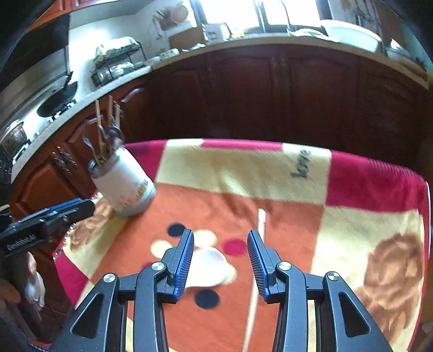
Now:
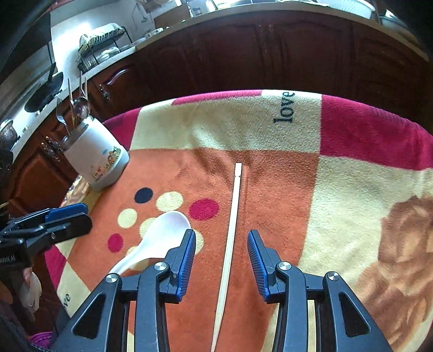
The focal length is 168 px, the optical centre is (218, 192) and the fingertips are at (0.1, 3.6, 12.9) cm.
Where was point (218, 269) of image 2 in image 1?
[248, 295]
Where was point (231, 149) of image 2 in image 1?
[256, 198]
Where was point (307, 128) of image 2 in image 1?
[317, 183]
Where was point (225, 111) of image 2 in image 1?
[250, 162]
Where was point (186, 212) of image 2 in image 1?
[220, 249]
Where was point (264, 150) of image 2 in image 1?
[282, 200]
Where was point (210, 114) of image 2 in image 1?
[238, 163]
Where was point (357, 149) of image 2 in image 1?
[355, 200]
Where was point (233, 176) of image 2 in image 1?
[257, 220]
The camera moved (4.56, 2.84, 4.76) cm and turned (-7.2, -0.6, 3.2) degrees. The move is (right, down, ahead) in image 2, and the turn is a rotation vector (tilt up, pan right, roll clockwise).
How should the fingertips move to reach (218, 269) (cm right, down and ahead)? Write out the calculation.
Same point in image 1: (248, 295)
Lens distortion: too large to triangulate
Depth: about 14.7 cm
Right of the camera: about 0.1 cm
Down from the camera: about 7.2 cm
From the fingertips = (right, down, depth) - fingertips = (0.1, 7.2, 14.7) - (0.1, 3.6, 12.9) = (0.0, 3.6, 1.8) cm
Between the fingers? no
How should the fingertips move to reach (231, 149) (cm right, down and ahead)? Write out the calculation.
Same point in image 1: (256, 198)
Lens distortion: small
Without the rotation = (256, 198) rotated by (7.2, 0.6, -3.2) degrees = (258, 175)
Parallax in x = 258 - 231 = 27 px
Pixels from centre = 258 - 218 = 40 px
Depth = (focal length * move right - pixels from centre * move ahead) / parallax = (168 * 4.56 - 40 * 4.76) / 27 = (766.08 - 190.4) / 27 = 575.68 / 27 = 21.3 cm
Right of the camera: about 1.8 cm
Down from the camera: about -5.6 cm
From the fingertips = (right, down, depth) - fingertips = (1.8, -5.6, 21.3) - (0.1, 3.6, 12.9) = (1.7, -9.2, 8.4) cm
Between the fingers? no
